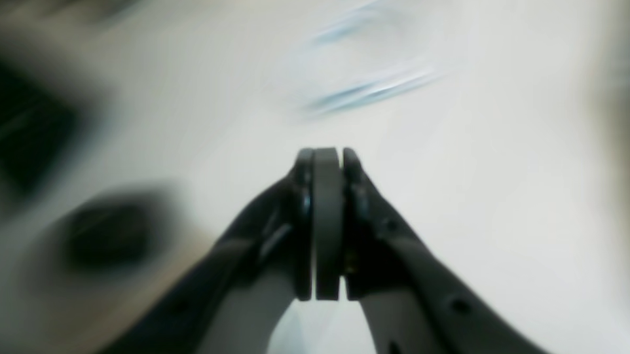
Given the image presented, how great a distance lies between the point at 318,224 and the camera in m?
0.098

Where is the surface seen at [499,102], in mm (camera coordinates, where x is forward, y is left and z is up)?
(243, -127, 51)

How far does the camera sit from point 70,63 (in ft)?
1.437

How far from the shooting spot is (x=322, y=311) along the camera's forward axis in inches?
8.96

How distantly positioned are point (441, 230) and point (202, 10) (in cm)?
34.4

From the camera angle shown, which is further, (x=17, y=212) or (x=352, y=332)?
(x=17, y=212)

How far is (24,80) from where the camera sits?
44.9 cm

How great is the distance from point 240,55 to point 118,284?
230 mm

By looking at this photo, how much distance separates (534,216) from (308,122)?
0.571ft

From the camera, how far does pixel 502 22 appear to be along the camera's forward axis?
268 millimetres

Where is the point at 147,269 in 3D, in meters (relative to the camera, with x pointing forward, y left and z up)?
(0.286, 0.134, -0.075)

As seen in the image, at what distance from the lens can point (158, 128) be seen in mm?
347

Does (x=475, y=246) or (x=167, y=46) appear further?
(x=167, y=46)

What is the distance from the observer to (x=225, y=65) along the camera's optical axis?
35.1 cm

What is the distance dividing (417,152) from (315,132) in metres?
0.082

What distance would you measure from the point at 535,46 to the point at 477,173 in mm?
106

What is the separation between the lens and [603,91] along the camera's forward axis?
22.0cm

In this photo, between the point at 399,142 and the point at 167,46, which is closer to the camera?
the point at 399,142

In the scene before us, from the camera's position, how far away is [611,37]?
0.232m

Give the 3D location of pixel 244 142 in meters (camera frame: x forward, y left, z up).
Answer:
(0.305, 0.060, 0.029)

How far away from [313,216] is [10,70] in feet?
1.840
